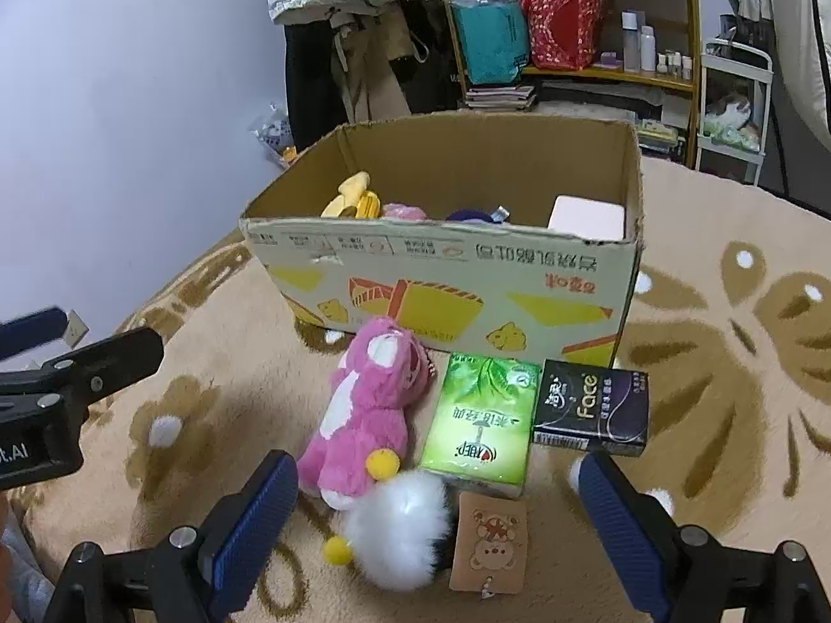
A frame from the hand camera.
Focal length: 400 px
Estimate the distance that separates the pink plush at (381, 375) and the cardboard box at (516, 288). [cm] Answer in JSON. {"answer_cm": 8.1}
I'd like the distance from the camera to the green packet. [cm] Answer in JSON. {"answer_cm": 19.7}
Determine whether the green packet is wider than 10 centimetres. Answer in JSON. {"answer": false}
